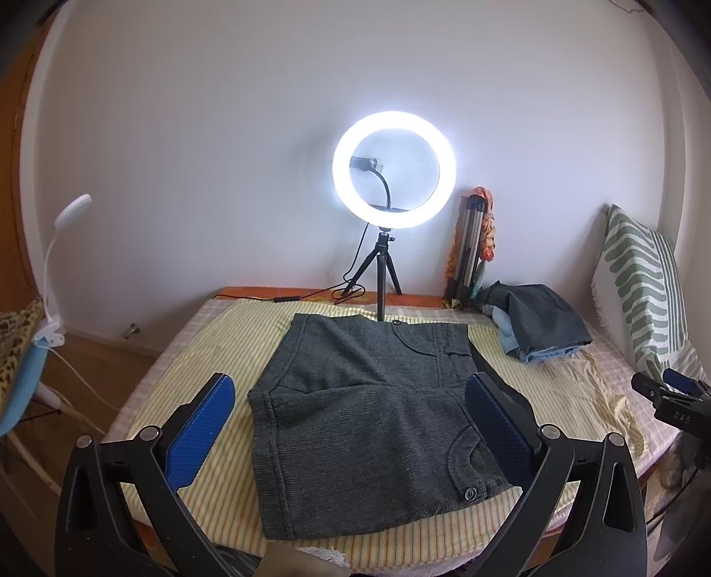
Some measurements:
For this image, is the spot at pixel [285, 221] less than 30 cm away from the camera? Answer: no
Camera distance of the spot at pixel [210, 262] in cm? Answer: 70.6 cm
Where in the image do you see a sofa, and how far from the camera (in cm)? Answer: I can't find the sofa in this picture.
